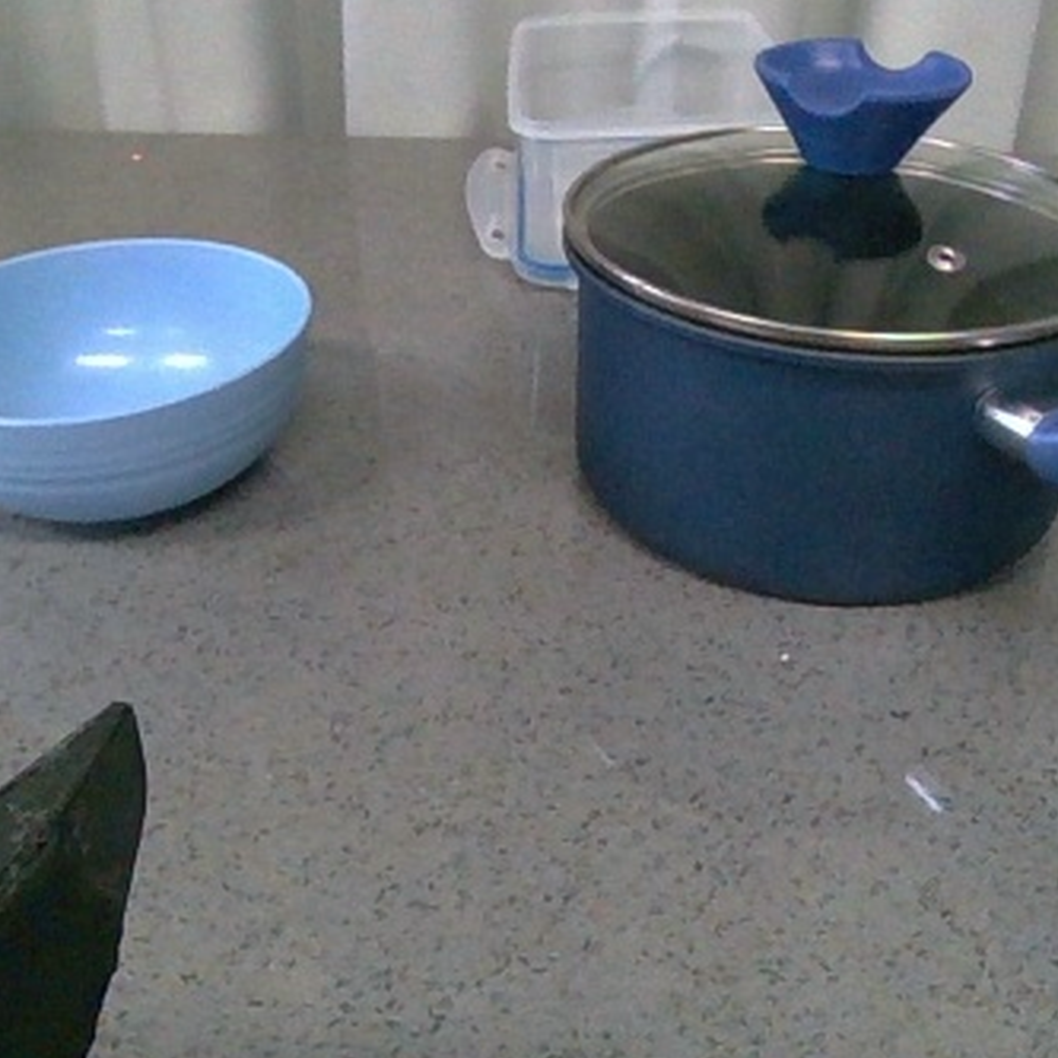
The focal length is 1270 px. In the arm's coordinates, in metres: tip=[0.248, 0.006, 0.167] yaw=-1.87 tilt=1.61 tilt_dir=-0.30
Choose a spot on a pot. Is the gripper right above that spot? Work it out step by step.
Pot: pixel (843, 408)
Spot straight below the gripper: below the picture
Gap right in the picture ≈ 0.068 m
Gap up in the picture ≈ 0.216 m
Picture right, in the arm's axes = (cos(yaw), sin(yaw)) = (cos(-1.87), sin(-1.87)) = (-0.295, -0.956)
Picture up, in the arm's axes = (-sin(yaw), cos(yaw)) = (0.956, -0.295)
Move = gap right × picture right + gap up × picture up = 0.068 × (-0.295, -0.956) + 0.216 × (0.956, -0.295) = (0.186, -0.129) m
Target = tip + move = (0.248, 0.006) + (0.186, -0.129) = (0.434, -0.123) m
Length of the move = √(0.186² + (-0.129)²) = 0.226 m
Lined up (within 0.02 m)? 0.226 ≥ 0.02, so no
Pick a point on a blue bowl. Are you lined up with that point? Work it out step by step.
Blue bowl: pixel (96, 379)
Spot straight below the gripper: below the picture
Gap right in the picture ≈ -0.170 m
Gap up in the picture ≈ 0.336 m
Picture right, in the arm's axes = (cos(yaw), sin(yaw)) = (cos(-1.87), sin(-1.87)) = (-0.295, -0.956)
Picture up, in the arm's axes = (-sin(yaw), cos(yaw)) = (0.956, -0.295)
Move = gap right × picture right + gap up × picture up = -0.170 × (-0.295, -0.956) + 0.336 × (0.956, -0.295) = (0.371, 0.063) m
Target = tip + move = (0.248, 0.006) + (0.371, 0.063) = (0.619, 0.069) m
Length of the move = √(0.371² + 0.063²) = 0.376 m
Lined up (within 0.02 m)? 0.376 ≥ 0.02, so no
